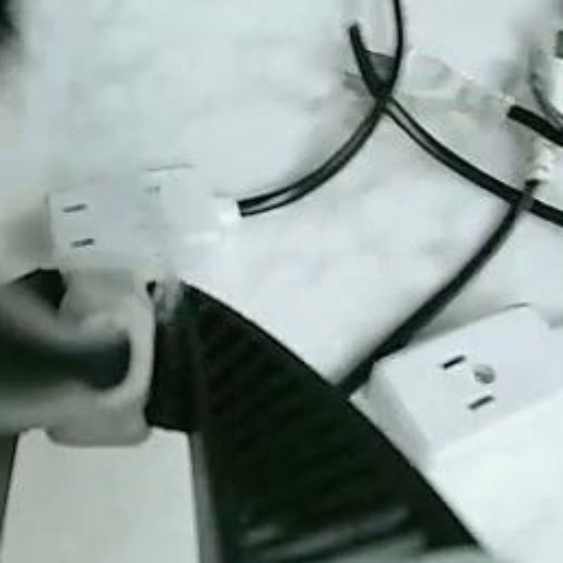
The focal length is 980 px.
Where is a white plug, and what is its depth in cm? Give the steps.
Pixel: (447, 391)
Edge pixels: (455, 332), (501, 424)
Size in pixels = √((501 - 455)² + (424 - 332)²) = 103 px
Real size ≈ 2.5 cm
Depth = focal length · real size / size in pixels = 980 · 2.5 / 103 = 23.8 cm
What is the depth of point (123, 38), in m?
0.34
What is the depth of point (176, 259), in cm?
29.3
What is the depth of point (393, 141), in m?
0.32
